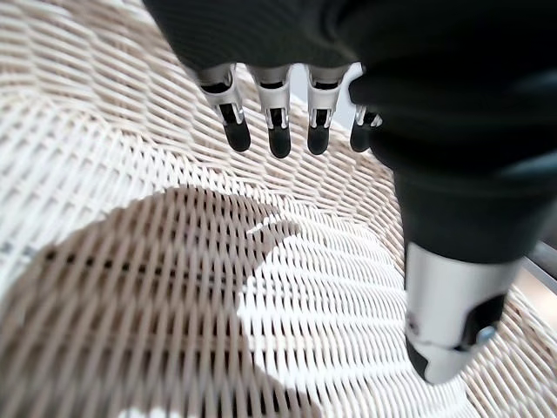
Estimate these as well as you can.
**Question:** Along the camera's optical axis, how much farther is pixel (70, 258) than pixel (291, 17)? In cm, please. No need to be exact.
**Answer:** 4

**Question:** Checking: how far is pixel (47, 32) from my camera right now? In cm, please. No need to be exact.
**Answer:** 13

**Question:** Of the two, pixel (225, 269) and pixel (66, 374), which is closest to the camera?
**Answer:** pixel (66, 374)

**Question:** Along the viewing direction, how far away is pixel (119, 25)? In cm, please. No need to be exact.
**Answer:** 14

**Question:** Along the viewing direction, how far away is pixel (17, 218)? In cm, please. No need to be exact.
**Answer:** 10

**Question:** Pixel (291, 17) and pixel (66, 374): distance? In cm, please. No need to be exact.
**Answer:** 11

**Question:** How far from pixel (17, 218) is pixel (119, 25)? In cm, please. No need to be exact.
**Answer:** 11

